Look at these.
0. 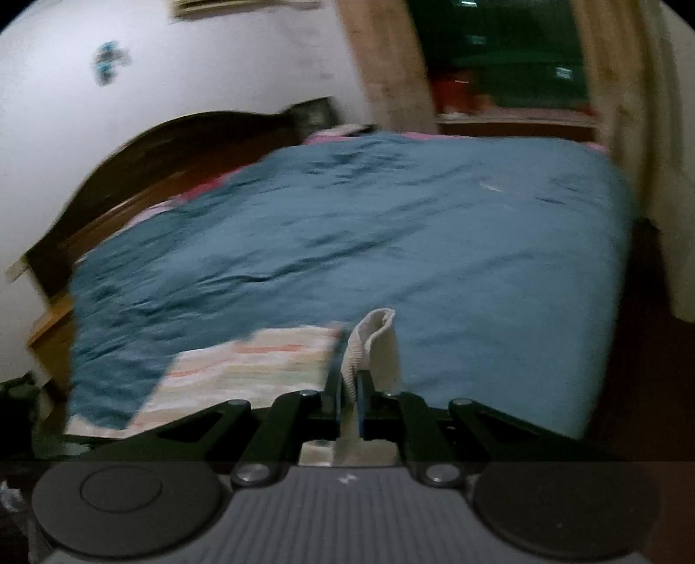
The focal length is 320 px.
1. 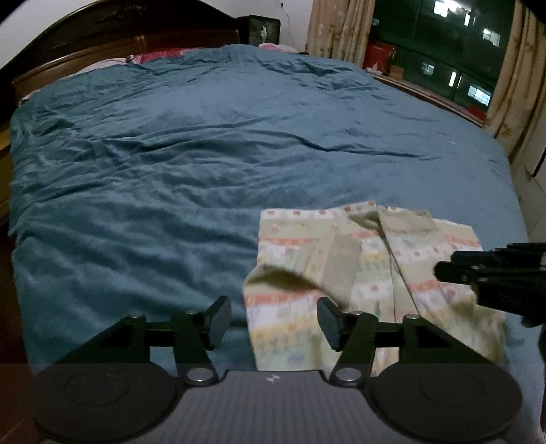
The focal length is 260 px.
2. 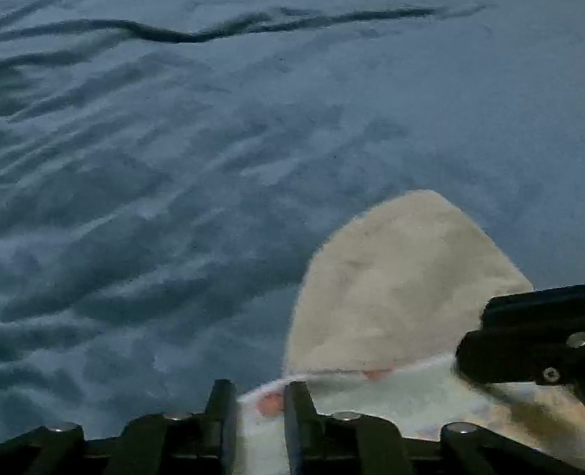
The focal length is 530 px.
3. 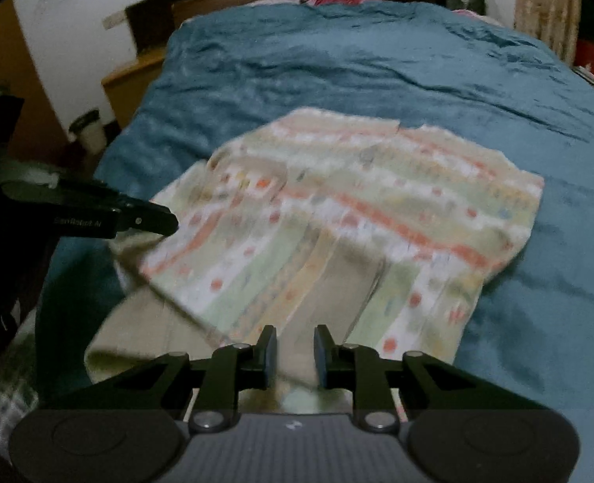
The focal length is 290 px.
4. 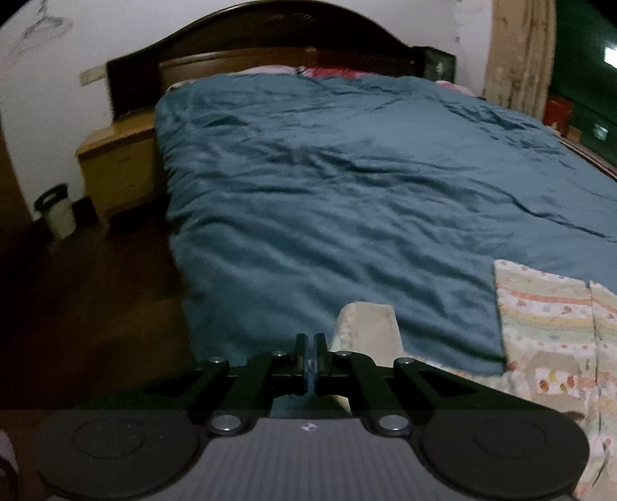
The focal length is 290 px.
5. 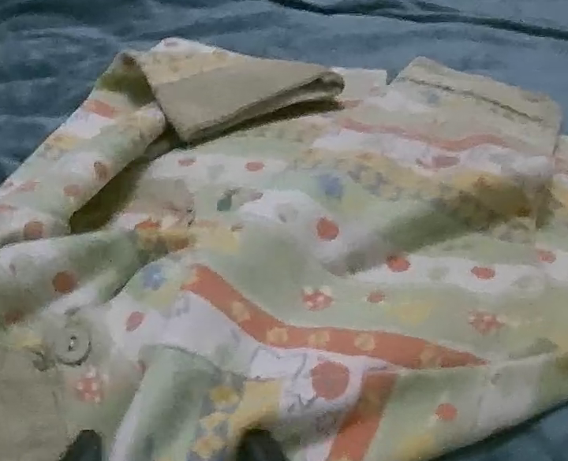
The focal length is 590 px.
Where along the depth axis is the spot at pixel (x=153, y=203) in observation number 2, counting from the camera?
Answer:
Depth: 256 millimeters.
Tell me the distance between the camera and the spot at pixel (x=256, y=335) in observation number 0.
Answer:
Looks like 484 millimeters.
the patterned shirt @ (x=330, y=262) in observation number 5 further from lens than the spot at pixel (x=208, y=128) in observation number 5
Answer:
No
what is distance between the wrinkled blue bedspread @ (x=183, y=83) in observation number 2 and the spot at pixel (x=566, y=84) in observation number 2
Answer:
The distance is about 314 millimeters.
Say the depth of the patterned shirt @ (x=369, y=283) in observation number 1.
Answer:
I'd estimate 251 millimeters.
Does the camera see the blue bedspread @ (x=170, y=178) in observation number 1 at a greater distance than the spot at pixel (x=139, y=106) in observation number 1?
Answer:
No
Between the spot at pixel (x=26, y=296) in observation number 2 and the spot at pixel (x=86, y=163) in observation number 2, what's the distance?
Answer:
Somewhere around 92 millimeters.
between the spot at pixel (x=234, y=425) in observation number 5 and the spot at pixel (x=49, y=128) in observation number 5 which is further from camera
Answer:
The spot at pixel (x=49, y=128) in observation number 5 is more distant.
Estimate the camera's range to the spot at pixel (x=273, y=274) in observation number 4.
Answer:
300 millimeters.
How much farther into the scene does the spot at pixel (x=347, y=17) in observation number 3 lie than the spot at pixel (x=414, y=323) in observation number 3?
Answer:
Around 940 millimeters, I think.
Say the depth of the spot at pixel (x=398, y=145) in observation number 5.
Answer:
It's roughly 258 millimeters from the lens.
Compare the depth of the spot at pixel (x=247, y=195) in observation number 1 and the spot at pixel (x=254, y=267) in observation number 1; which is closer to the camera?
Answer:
It looks like the spot at pixel (x=254, y=267) in observation number 1 is nearer.
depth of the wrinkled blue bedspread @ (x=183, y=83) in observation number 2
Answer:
Depth: 338 millimeters.
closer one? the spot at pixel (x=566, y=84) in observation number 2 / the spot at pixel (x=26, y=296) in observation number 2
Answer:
the spot at pixel (x=26, y=296) in observation number 2
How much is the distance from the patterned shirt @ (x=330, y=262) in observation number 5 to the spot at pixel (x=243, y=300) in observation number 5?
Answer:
About 40 millimeters.
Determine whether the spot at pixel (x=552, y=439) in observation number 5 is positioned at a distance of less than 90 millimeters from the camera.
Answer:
No
